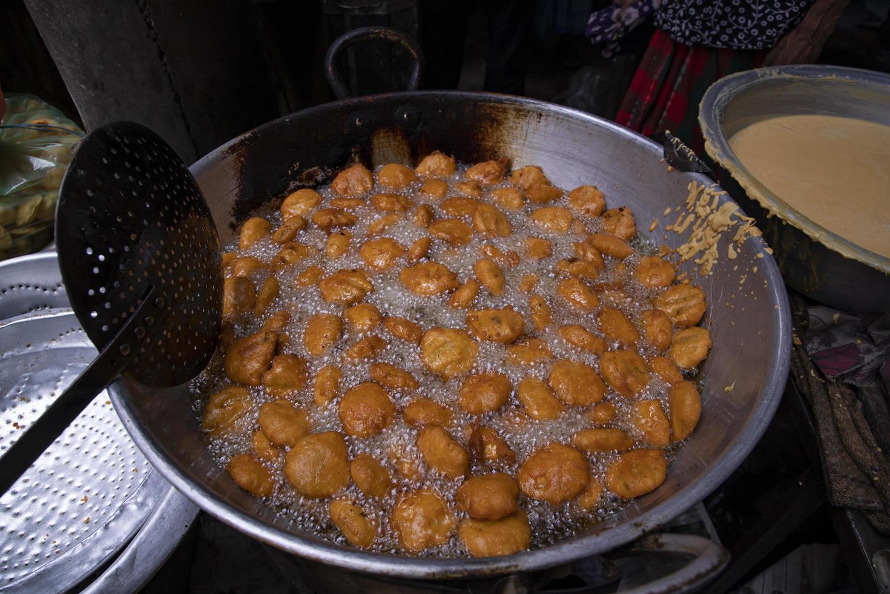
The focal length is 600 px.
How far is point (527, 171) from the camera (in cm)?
78.2
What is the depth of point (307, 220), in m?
0.740
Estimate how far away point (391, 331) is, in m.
0.616
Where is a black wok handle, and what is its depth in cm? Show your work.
Position in the image: (370, 36)
Opposite edges: (325, 62), (419, 48)
Size in the image = sqrt((419 - 325)^2 + (62 - 48)^2) = 95 px
Actual size: about 11.1 cm
Depth = focal length * actual size / size in the image = 600 * 11.1 / 95 = 70.1 cm
